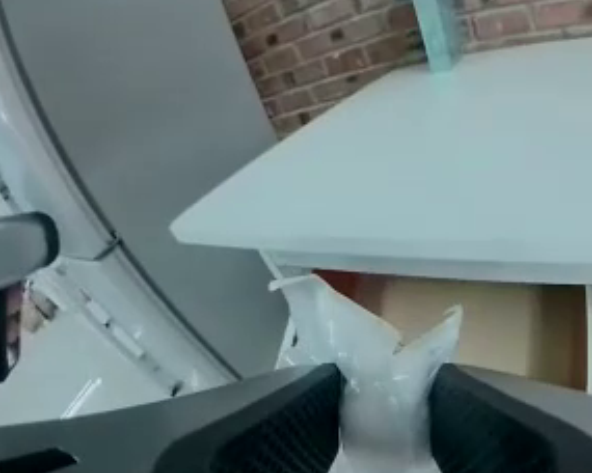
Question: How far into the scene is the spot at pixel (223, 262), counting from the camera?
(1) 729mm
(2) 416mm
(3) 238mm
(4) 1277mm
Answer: (1)

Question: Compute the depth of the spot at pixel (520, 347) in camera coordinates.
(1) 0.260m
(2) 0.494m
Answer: (1)

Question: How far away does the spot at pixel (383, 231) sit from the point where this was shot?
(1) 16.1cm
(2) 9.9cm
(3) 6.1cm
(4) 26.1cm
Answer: (1)

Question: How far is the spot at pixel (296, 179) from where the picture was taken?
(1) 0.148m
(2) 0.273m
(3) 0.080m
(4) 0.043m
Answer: (2)

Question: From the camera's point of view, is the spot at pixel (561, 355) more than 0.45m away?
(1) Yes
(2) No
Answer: (2)

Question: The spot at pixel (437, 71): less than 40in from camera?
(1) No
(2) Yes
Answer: (2)

